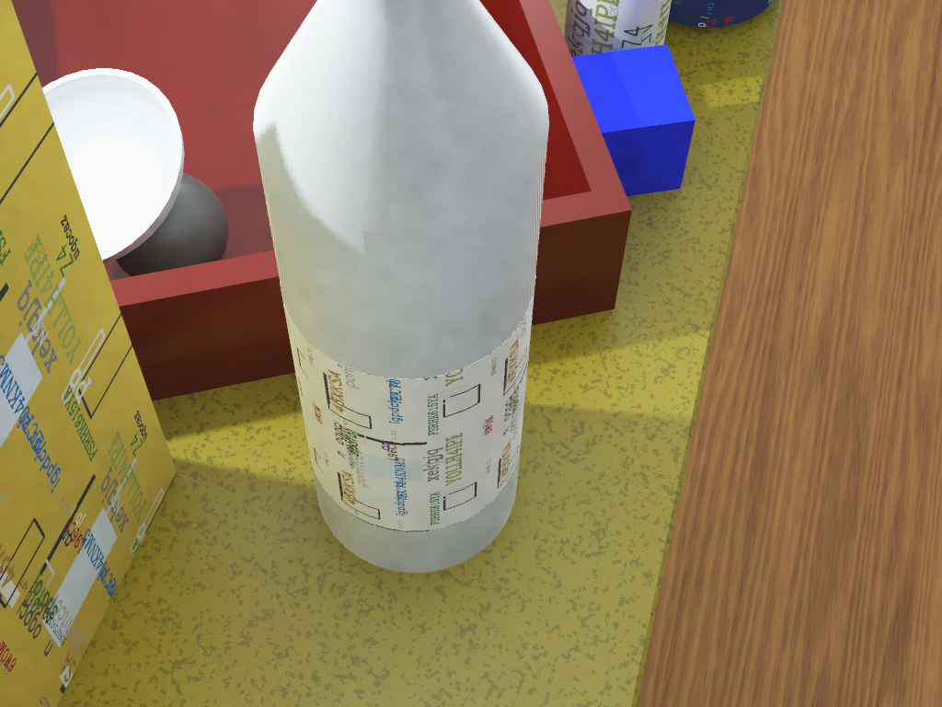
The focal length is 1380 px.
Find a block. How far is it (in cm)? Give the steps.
Position in the image: (640, 115)
Endpoints: (619, 51), (671, 189)
Size in pixels = sqrt((671 - 619)^2 + (189 - 51)^2) = 147 px
Actual size: about 7.3 cm
Distance = focal length * actual size / size in pixels = 1380 * 7.3 / 147 = 68.5 cm
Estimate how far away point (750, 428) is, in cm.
142.6
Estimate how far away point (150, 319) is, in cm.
57.7
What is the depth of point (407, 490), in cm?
51.9
